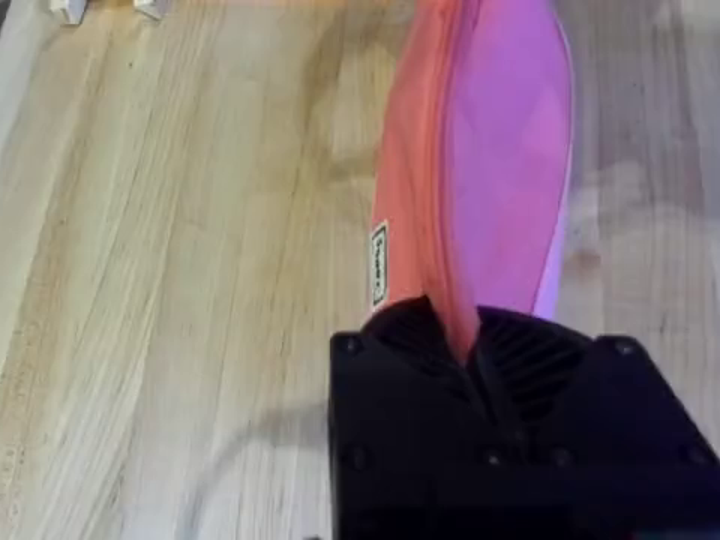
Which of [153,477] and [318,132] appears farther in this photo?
[318,132]

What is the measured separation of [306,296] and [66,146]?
20.2 cm

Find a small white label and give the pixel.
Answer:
[378,263]

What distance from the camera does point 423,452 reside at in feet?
0.361

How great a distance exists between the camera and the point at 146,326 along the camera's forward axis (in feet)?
0.969

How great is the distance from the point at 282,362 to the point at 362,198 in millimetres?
98

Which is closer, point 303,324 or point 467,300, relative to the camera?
point 467,300

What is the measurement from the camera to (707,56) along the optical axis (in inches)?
11.54

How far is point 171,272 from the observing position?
304 mm

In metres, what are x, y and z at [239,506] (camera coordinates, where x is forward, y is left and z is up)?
(0.256, 0.058, -0.113)

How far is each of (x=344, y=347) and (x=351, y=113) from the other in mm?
208

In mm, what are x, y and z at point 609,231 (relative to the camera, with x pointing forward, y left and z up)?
(271, -119, 18)

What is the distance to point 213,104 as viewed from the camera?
0.339 meters

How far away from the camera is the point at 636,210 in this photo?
0.893 feet

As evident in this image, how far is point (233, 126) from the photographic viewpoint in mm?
331

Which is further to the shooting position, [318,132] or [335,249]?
[318,132]

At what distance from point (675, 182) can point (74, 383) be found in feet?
1.071

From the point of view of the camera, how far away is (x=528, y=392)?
0.134 meters
